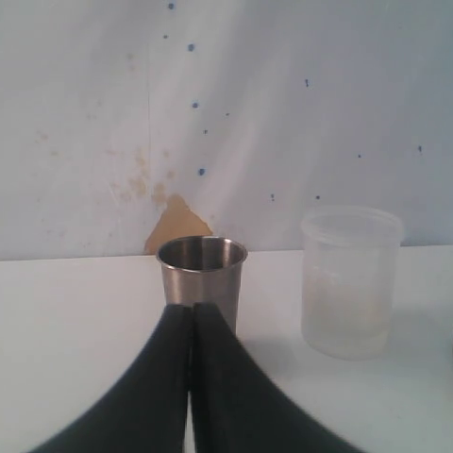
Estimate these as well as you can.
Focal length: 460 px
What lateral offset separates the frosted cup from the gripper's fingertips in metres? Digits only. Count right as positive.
0.157

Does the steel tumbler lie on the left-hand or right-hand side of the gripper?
right

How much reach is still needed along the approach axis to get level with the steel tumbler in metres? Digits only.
0.254

